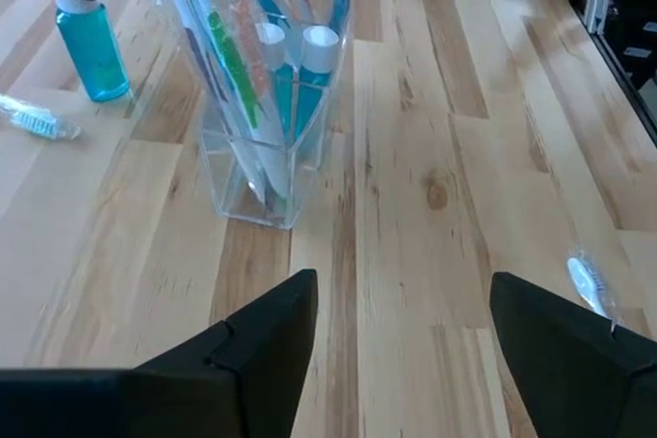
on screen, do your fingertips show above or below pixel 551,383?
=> Above.
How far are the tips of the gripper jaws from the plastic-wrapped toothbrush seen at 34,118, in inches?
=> 12.2 inches.
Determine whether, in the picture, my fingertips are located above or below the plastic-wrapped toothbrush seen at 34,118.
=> Below.
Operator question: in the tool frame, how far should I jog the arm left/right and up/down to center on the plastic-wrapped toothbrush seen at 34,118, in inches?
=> Left by 9.6 inches, up by 1.3 inches.
